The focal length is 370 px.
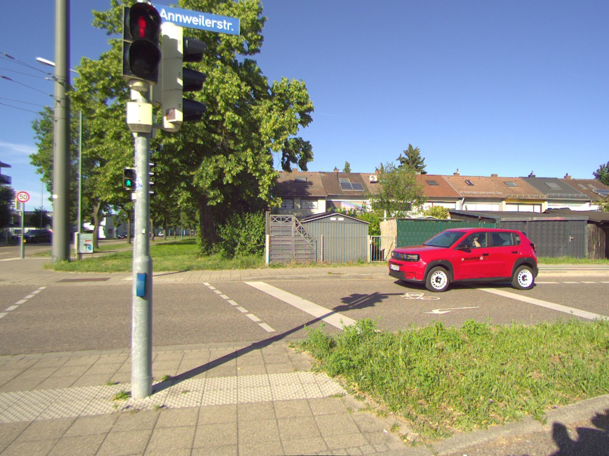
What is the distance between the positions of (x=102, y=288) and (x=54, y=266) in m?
5.40

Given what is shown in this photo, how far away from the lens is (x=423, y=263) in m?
8.97

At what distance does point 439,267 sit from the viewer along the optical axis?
29.2 feet

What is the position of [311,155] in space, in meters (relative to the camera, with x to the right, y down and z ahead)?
(0.34, -3.04, 16.51)

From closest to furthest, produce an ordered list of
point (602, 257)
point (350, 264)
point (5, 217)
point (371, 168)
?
point (350, 264) < point (602, 257) < point (371, 168) < point (5, 217)

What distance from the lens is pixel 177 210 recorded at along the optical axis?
67.3 metres

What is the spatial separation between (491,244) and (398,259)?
2.33m

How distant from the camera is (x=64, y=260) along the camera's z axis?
1340 centimetres

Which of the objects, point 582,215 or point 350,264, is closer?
point 350,264

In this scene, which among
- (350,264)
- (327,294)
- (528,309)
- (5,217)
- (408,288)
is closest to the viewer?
(528,309)

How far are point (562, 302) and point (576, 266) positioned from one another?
705 centimetres

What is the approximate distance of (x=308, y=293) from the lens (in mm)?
7928

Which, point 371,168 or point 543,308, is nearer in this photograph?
point 543,308

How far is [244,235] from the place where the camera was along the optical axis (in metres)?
14.5

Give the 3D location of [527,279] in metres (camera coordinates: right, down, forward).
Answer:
(5.80, 1.28, 9.50)

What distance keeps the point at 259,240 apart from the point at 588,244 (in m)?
15.6

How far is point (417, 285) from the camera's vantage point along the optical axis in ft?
30.3

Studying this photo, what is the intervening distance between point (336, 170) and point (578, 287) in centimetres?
3489

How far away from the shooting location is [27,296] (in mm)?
7622

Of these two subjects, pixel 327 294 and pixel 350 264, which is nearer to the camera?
pixel 327 294

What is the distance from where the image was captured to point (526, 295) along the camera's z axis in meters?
8.19

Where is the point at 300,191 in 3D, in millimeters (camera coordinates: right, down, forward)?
(-323, -3415, 36282)

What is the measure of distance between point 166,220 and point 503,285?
67866 millimetres
